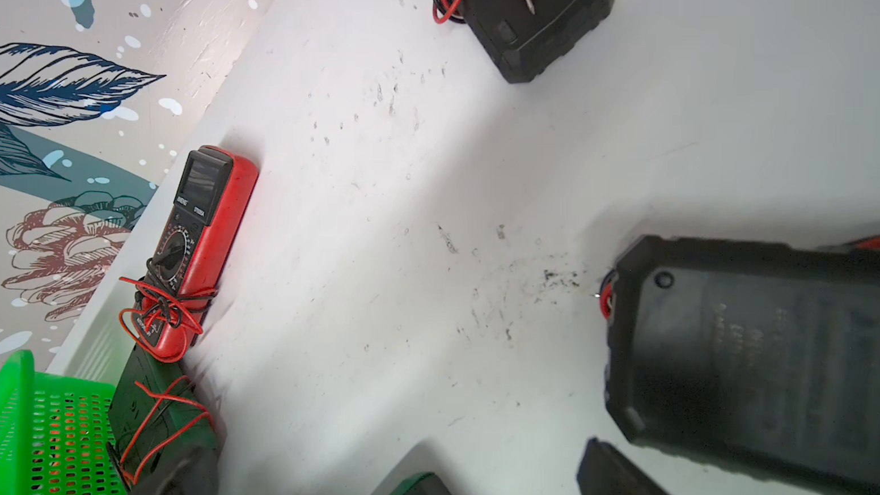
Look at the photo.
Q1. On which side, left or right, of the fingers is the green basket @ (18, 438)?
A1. Left.

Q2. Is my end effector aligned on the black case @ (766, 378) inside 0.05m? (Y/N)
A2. N.

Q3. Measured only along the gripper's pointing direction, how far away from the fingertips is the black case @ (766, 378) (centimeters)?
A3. 1.9cm.

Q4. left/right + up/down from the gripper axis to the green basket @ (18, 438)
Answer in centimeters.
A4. Left: 31.2cm and down: 18.7cm.

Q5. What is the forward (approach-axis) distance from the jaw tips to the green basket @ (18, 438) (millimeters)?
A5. 149mm.

